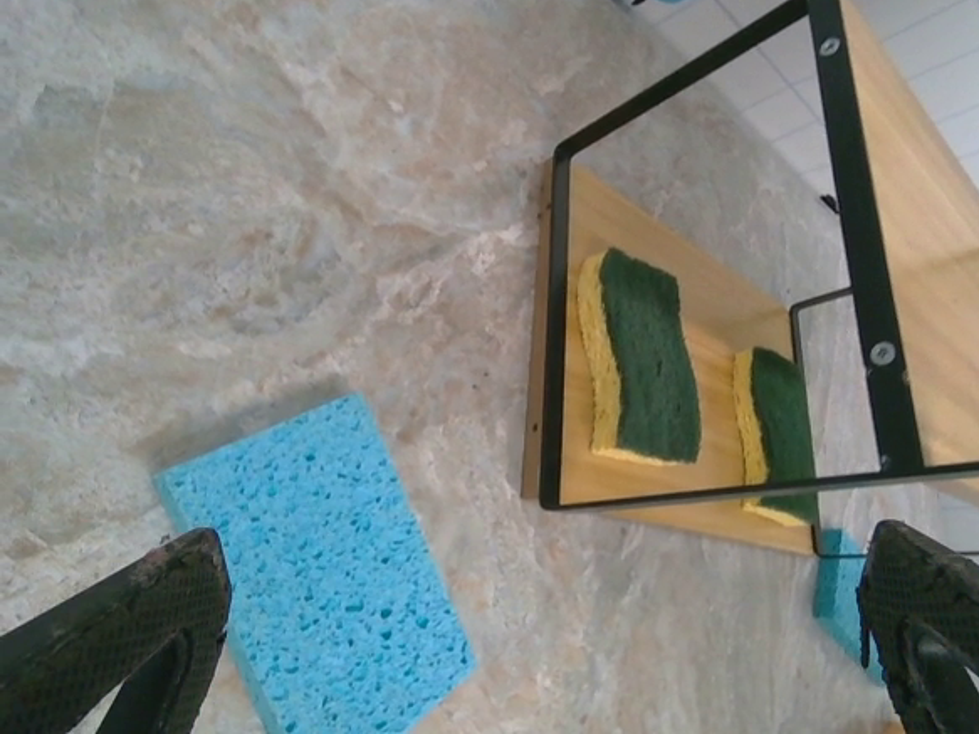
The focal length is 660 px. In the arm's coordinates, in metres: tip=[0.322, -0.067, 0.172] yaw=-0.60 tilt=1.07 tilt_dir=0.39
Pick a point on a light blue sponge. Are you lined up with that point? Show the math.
Light blue sponge: pixel (345, 634)
Going straight down, the gripper lands at: (172, 568)
Error right in the picture: about 0.055 m
Error up in the picture: about -0.022 m
Picture right, in the arm's axes = (cos(yaw), sin(yaw)) = (cos(-0.60), sin(-0.60)) = (0.825, -0.565)
Picture up, in the arm's axes = (-sin(yaw), cos(yaw)) = (0.565, 0.825)
Move = error right * picture right + error up * picture up = 0.055 * (0.825, -0.565) + (-0.022) * (0.565, 0.825) = (0.033, -0.049) m
Goal = tip + move = (0.322, -0.067) + (0.033, -0.049) = (0.355, -0.116) m
Distance to move = sqrt(0.033^2 + (-0.049)^2) = 0.059 m
Lined up (within 0.02 m)? 0.059 >= 0.02, so no
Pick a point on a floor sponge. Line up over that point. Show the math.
Floor sponge: pixel (647, 414)
Going straight down, the gripper lands at: (172, 568)
Error right in the picture: about 0.205 m
Error up in the picture: about 0.075 m
Picture right, in the arm's axes = (cos(yaw), sin(yaw)) = (cos(-0.60), sin(-0.60)) = (0.825, -0.565)
Picture up, in the arm's axes = (-sin(yaw), cos(yaw)) = (0.565, 0.825)
Move = error right * picture right + error up * picture up = 0.205 * (0.825, -0.565) + 0.075 * (0.565, 0.825) = (0.211, -0.054) m
Goal = tip + move = (0.322, -0.067) + (0.211, -0.054) = (0.533, -0.121) m
Distance to move = sqrt(0.211^2 + (-0.054)^2) = 0.218 m
Lined up before the move (within 0.02 m)? 0.218 >= 0.02, so no
